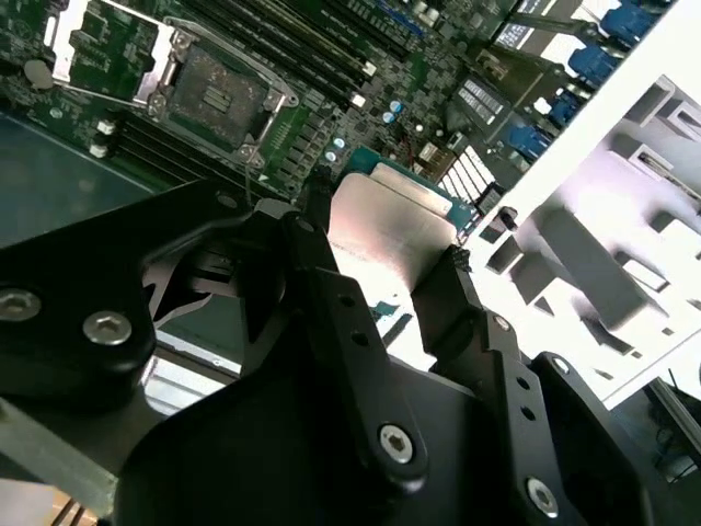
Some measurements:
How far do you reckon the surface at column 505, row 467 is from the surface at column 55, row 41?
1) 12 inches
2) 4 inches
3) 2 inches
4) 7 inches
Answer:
1) 12 inches
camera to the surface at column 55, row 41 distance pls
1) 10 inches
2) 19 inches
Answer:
1) 10 inches
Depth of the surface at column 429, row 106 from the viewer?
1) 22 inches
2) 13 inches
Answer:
2) 13 inches
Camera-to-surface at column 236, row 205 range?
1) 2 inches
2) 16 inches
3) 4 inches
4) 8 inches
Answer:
3) 4 inches
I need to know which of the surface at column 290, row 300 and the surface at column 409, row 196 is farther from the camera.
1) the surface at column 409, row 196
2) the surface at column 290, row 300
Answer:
1) the surface at column 409, row 196
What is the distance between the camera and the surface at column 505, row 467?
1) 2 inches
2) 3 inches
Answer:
2) 3 inches
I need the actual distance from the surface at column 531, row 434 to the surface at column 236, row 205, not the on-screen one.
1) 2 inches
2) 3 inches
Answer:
2) 3 inches
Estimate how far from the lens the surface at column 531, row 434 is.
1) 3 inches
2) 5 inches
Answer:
1) 3 inches
